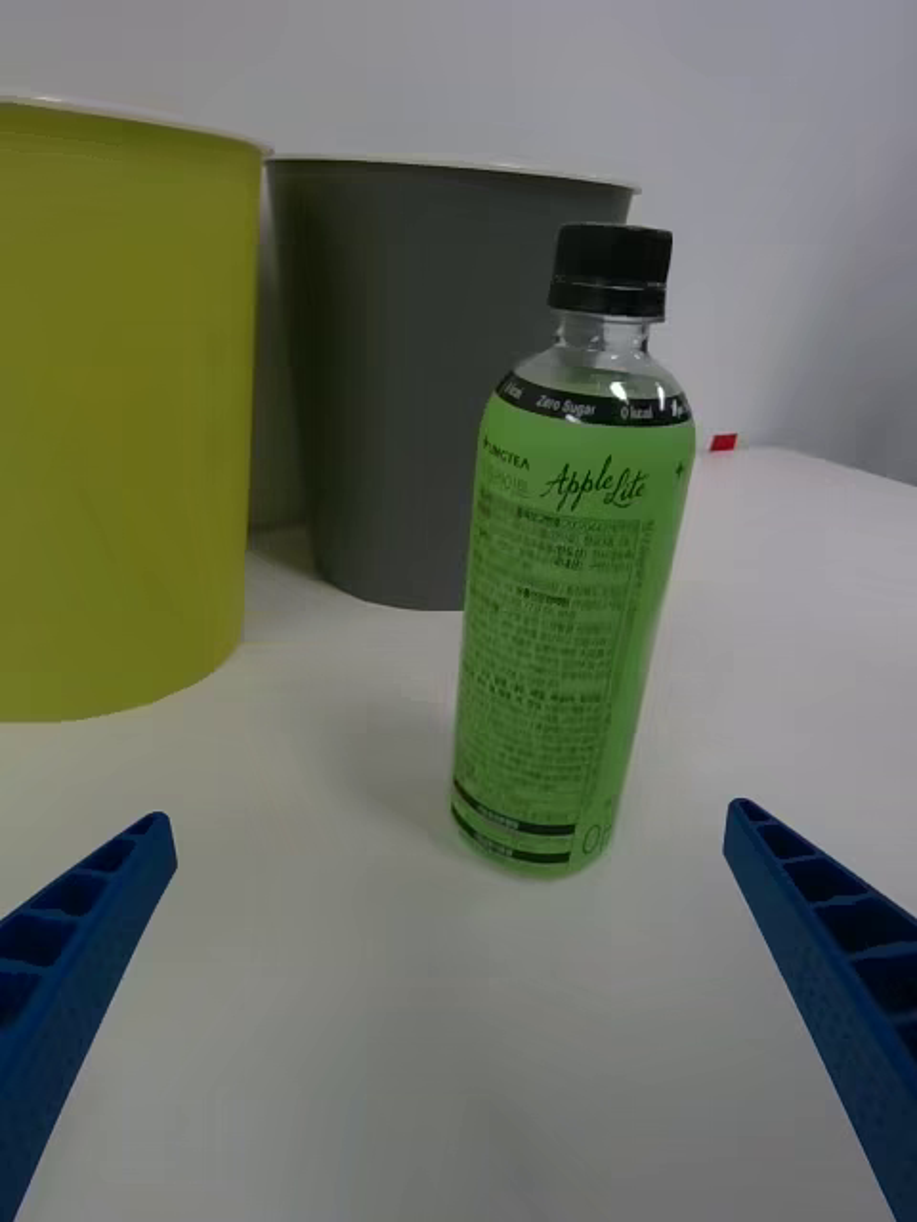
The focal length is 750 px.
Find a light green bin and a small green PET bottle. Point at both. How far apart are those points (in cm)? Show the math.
Light green bin: pixel (117, 411), depth ≈ 27.6 cm
Small green PET bottle: pixel (570, 571), depth ≈ 20.9 cm
Offset in the image plane ≈ 16.9 cm
Depth offset = 27.6 - 20.9 = 6.7 cm
Total distance = sqrt(offset in the image plane^2 + depth offset^2) = sqrt(16.9^2 + 6.7^2) = 18.2 cm
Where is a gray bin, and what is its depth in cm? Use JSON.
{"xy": [419, 373], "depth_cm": 37.5}
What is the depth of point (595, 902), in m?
0.254
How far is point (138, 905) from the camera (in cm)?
14.2
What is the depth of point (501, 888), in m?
0.257
